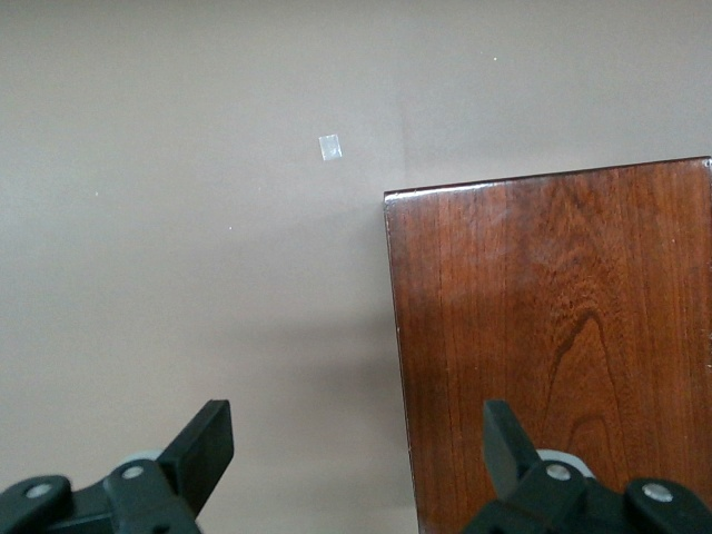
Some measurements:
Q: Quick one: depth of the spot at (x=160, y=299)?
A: The range from the camera to the spot at (x=160, y=299) is 582 millimeters.
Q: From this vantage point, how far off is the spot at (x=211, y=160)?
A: The camera's distance to the spot at (x=211, y=160) comes out to 558 millimeters.
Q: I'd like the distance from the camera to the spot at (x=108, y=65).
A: The camera sees the spot at (x=108, y=65) at a depth of 549 millimeters.
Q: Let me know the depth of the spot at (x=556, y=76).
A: As far as I can tell, the spot at (x=556, y=76) is 530 millimeters from the camera.
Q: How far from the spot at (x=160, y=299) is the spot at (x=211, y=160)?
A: The actual distance between the spot at (x=211, y=160) and the spot at (x=160, y=299) is close to 200 millimeters.
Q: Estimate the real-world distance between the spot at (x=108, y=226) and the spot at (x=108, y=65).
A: Going straight from the spot at (x=108, y=226) to the spot at (x=108, y=65) covers 207 millimeters.
